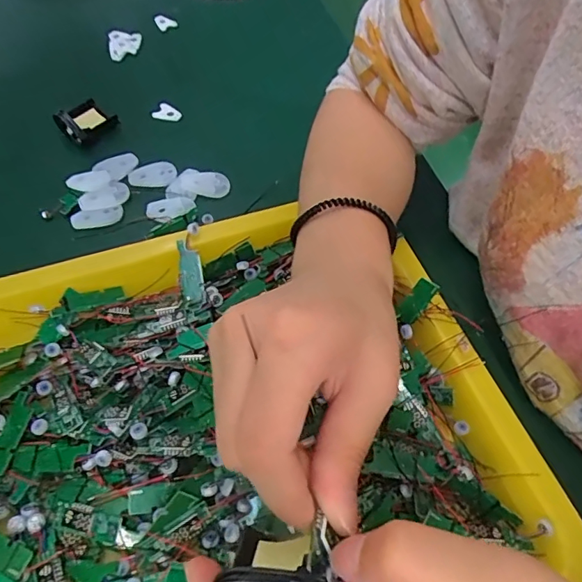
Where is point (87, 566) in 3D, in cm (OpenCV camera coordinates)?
(-9.6, 13.0, 23.1)

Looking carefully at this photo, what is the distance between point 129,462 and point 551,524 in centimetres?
20.5

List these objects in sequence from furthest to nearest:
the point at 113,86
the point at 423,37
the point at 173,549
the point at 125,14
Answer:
the point at 113,86 > the point at 125,14 > the point at 423,37 > the point at 173,549

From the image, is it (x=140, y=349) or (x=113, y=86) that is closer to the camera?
(x=140, y=349)

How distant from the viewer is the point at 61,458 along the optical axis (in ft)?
0.81

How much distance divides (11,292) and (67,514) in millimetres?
130

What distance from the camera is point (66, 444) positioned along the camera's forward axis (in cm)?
24.9

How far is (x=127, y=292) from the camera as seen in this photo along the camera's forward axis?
307 mm

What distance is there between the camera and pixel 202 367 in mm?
255

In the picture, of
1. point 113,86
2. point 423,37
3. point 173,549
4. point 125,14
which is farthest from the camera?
point 113,86

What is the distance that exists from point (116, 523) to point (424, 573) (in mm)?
159

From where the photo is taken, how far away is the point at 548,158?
0.22 m

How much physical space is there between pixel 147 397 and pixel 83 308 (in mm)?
71

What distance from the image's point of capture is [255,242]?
1.062 feet

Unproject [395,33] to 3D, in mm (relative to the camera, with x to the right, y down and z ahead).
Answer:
(56, -139, 264)

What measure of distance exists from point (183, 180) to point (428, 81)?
190 mm

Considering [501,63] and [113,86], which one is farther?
[113,86]

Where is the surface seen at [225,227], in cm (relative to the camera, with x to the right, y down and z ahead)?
(-4.2, -4.1, 31.6)

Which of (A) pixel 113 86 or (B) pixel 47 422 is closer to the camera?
(B) pixel 47 422

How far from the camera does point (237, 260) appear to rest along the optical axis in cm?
31.6

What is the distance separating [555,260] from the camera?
230 mm

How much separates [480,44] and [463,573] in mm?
225

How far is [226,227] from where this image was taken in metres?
0.32
